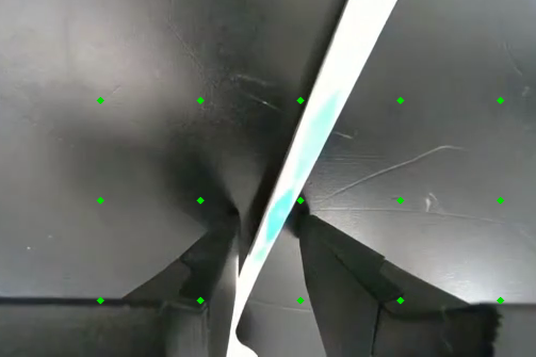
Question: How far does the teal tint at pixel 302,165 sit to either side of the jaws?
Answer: 0.4 inches to the right

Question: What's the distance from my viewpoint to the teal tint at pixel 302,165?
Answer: 4.0 inches

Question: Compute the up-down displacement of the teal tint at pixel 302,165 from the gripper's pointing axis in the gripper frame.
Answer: 0.9 inches up

